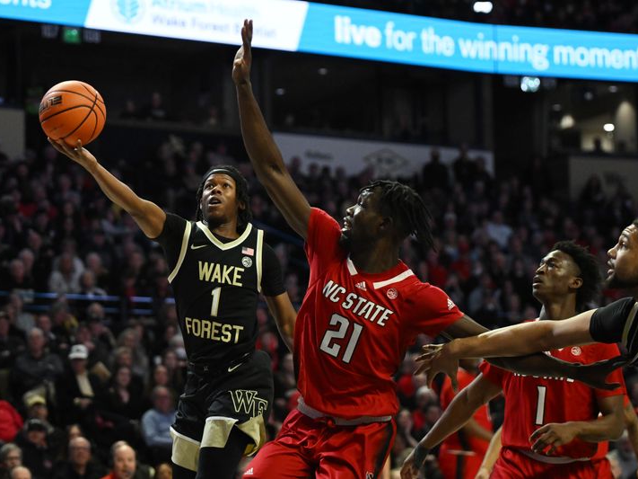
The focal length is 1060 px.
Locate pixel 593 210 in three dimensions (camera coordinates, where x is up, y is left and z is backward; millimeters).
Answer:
(597, -5704, -22000)

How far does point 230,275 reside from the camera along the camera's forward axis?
6.11m

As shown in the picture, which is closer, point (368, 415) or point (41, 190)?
point (368, 415)

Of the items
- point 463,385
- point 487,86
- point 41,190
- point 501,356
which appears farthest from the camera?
point 487,86

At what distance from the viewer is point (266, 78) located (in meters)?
22.1

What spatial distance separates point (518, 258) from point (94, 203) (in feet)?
23.8

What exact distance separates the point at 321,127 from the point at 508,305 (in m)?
9.23

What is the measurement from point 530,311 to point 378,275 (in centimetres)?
1182

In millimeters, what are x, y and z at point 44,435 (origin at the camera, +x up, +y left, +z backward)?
(-1855, 2603, -10069)

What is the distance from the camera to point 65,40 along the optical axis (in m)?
18.6

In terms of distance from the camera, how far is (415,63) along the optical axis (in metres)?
21.4

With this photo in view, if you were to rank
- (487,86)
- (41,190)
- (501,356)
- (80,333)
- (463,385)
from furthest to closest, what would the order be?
(487,86) > (41,190) > (80,333) > (463,385) > (501,356)

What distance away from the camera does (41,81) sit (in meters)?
21.5

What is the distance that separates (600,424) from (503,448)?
632 millimetres

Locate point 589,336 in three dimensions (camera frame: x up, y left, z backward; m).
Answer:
(-0.45, -1.26, -4.94)

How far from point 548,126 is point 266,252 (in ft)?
69.1

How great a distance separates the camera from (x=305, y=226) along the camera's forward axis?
545cm

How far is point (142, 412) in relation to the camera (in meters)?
11.1

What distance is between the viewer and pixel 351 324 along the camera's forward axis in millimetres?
5253

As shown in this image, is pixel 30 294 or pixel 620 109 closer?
pixel 30 294

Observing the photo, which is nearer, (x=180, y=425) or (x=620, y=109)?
(x=180, y=425)

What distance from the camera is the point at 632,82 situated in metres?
23.6

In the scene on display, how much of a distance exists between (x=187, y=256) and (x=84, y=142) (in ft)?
2.90
